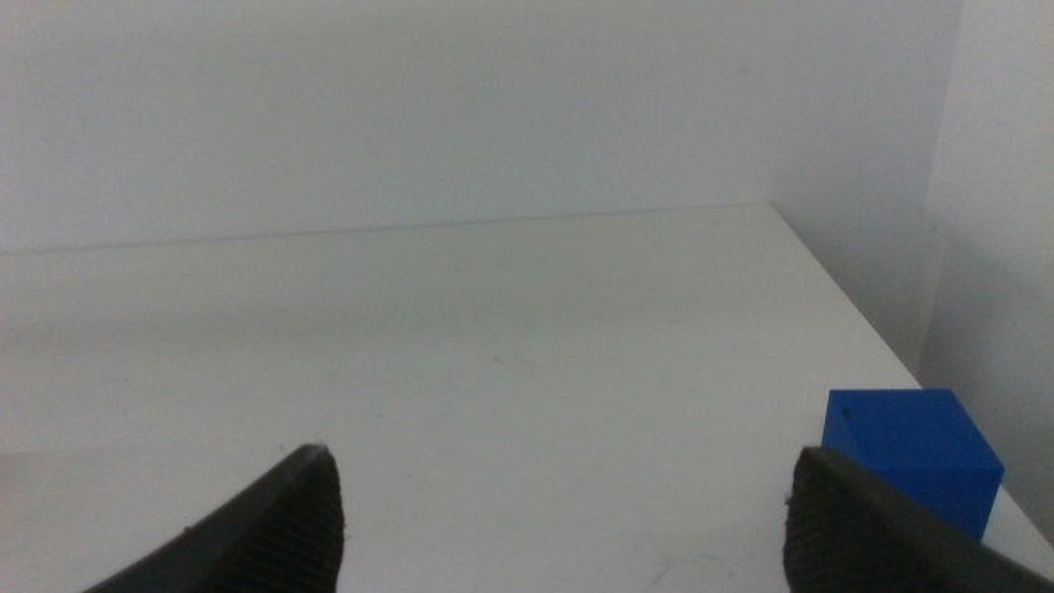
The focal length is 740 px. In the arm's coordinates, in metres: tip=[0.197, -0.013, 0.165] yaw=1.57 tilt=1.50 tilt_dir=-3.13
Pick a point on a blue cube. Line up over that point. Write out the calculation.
Blue cube: at (914, 458)
Spot straight below the gripper: below the picture
Error right in the picture ≈ 0.130 m
Error up in the picture ≈ 0.138 m
Picture right, in the arm's axes = (cos(yaw), sin(yaw)) = (cos(1.57), sin(1.57)) = (0.001, 1.000)
Picture up, in the arm's axes = (-sin(yaw), cos(yaw)) = (-1.000, 0.001)
Move = error right × picture right + error up × picture up = 0.130 × (0.001, 1.000) + 0.138 × (-1.000, 0.001) = (-0.138, 0.130) m
Goal = tip + move = (0.197, -0.013) + (-0.138, 0.130) = (0.059, 0.117) m
Distance to move = √((-0.138)² + 0.130²) = 0.190 m
Lined up before the move (within 0.02 m)? 0.190 ≥ 0.02, so no
